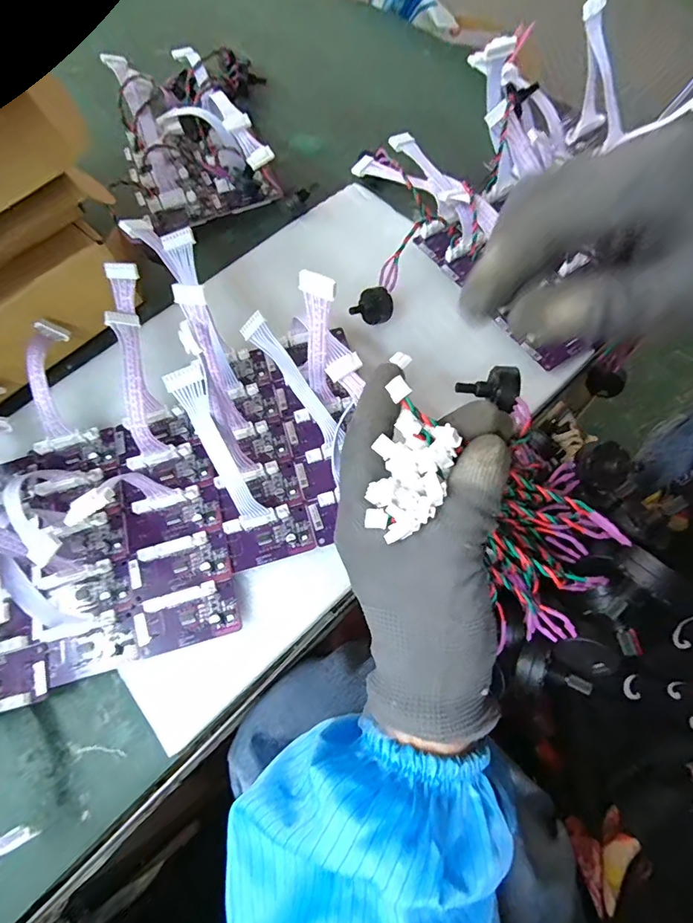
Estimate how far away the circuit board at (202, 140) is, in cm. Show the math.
Opposite edges: (174, 49), (216, 219)
True span ~ 16.2 cm
Apparent span = sqrt((216 - 174)**2 + (219 - 49)**2) = 175 px
Focal length ~ 460 px
Distance from the camera = focal length * true span / apparent span = 460 * 16.2 / 175 = 42.6 cm
